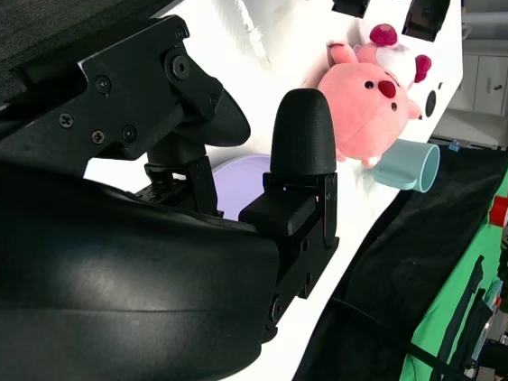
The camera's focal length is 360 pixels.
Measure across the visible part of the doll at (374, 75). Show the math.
Actual size ≈ 18.1 cm
Endpoints: (359, 158), (384, 24)
Size in the image = √((384 − 359)² + (158 − 24)²) = 136 px
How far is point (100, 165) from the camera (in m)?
0.264
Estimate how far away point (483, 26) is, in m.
2.021
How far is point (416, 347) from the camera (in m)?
0.846
